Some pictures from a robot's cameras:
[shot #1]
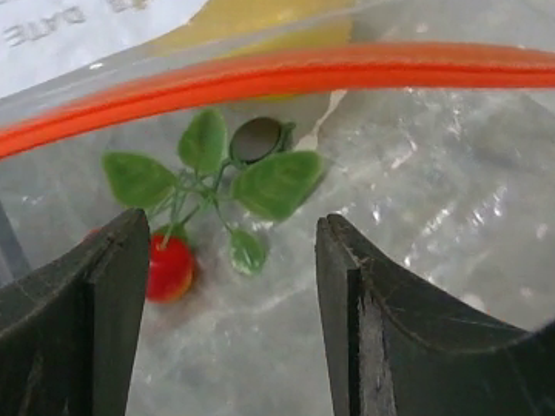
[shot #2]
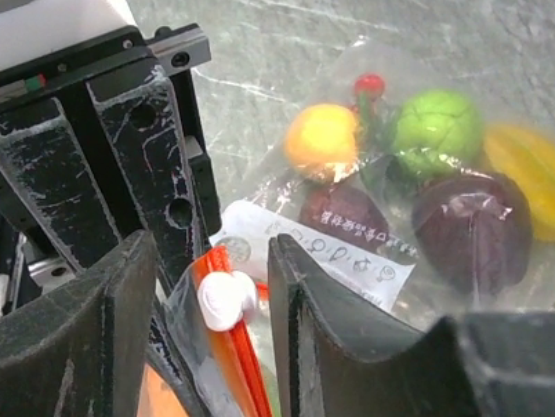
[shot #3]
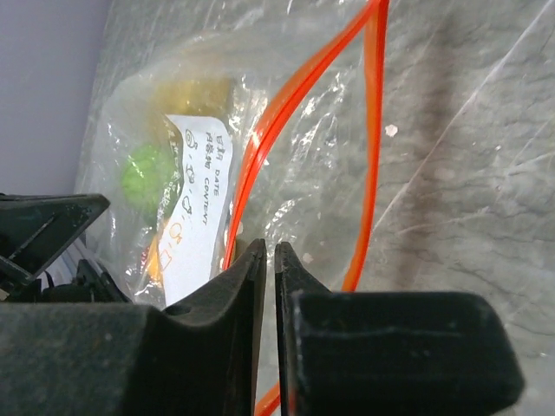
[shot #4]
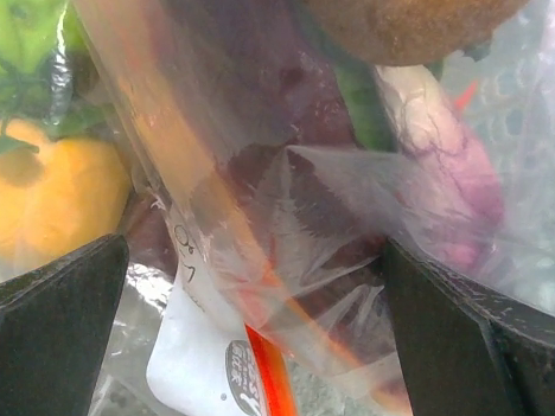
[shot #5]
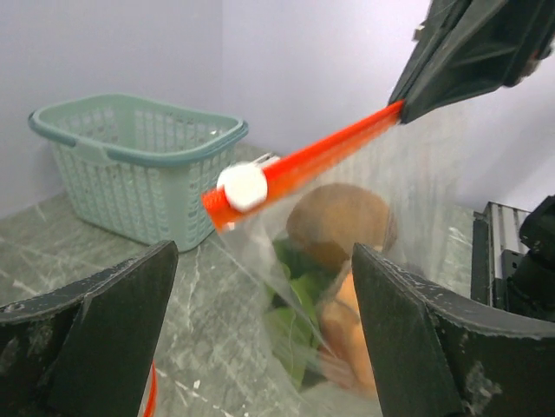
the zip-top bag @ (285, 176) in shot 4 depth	0.142 m
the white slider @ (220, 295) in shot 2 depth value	0.148 m
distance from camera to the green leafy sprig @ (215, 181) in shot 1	0.239 m
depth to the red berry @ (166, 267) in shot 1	0.226 m
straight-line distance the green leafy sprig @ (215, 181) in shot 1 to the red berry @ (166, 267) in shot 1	0.038 m
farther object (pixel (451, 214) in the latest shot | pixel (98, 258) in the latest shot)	pixel (451, 214) in the latest shot
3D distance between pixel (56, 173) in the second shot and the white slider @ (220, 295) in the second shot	0.055 m
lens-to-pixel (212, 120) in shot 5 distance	0.561 m
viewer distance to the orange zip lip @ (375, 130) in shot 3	0.198 m
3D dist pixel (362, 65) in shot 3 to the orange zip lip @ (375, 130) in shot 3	0.044 m
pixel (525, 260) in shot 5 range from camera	0.477 m
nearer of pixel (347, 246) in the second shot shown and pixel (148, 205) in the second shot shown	pixel (148, 205) in the second shot shown
